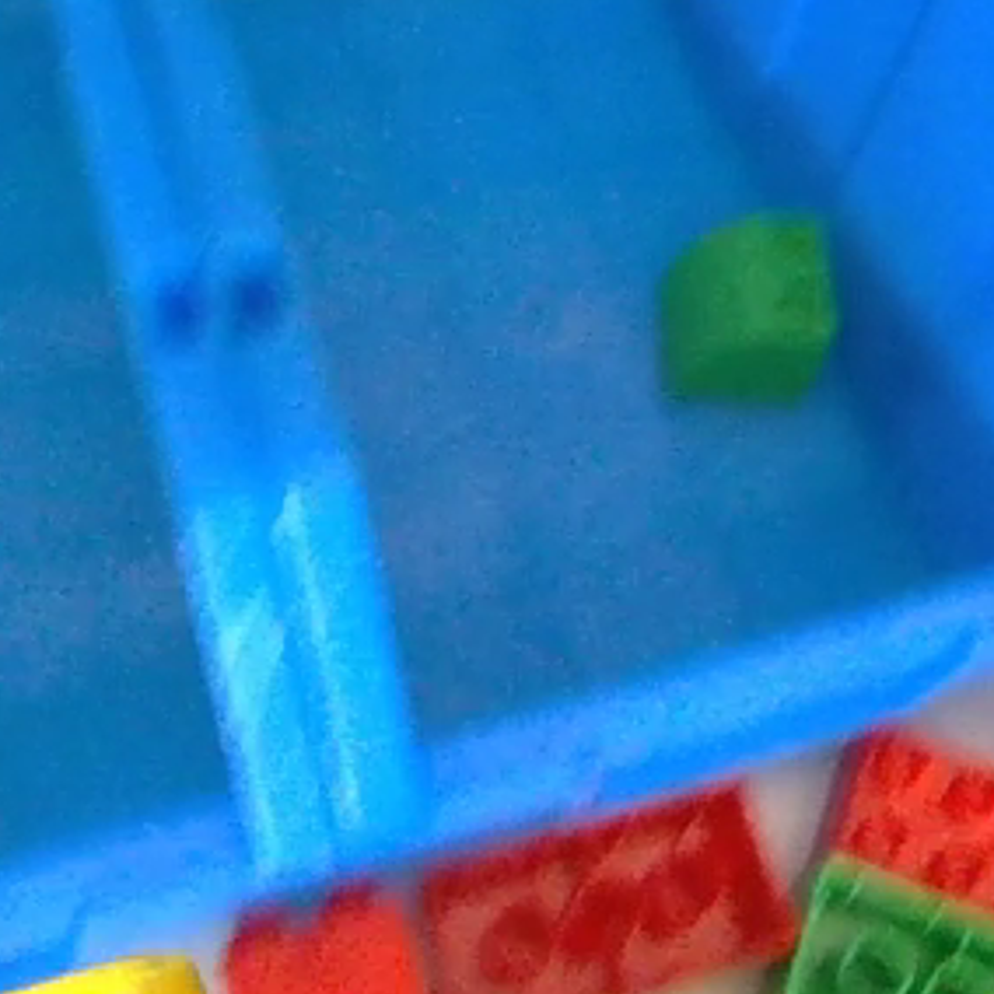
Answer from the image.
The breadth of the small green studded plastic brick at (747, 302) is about 40 millimeters.
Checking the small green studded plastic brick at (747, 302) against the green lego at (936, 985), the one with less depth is the green lego.
